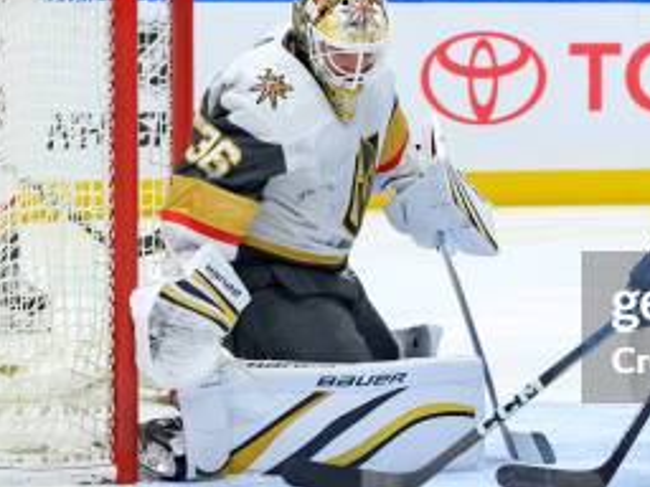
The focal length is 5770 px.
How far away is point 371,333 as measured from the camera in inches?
380

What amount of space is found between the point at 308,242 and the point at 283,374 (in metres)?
0.37

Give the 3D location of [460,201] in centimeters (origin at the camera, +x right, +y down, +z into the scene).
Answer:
(23, -7, 986)

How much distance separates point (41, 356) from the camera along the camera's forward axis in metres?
9.53

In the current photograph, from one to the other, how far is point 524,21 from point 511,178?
1.69 feet

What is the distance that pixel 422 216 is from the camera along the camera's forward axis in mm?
9929

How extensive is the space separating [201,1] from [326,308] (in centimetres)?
863

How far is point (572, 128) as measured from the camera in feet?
61.5

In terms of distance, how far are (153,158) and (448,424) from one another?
45.2 inches

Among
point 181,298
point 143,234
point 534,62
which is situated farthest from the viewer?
point 534,62

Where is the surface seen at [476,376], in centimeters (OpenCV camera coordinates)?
(24, 22, 934)

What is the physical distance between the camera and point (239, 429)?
917 cm

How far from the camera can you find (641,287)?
8.59 metres

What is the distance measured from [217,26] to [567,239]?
180cm

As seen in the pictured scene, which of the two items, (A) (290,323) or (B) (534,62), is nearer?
(A) (290,323)

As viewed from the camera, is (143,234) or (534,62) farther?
(534,62)

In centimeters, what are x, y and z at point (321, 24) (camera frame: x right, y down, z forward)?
(-1, -34, 895)

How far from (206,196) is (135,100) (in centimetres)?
27

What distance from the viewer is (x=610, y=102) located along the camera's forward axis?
18.8 meters

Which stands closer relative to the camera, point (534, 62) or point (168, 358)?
point (168, 358)

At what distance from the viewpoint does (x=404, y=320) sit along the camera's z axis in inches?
525

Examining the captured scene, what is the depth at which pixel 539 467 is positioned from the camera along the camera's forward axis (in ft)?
29.7

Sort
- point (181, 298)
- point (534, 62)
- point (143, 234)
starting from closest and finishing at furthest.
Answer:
point (181, 298), point (143, 234), point (534, 62)
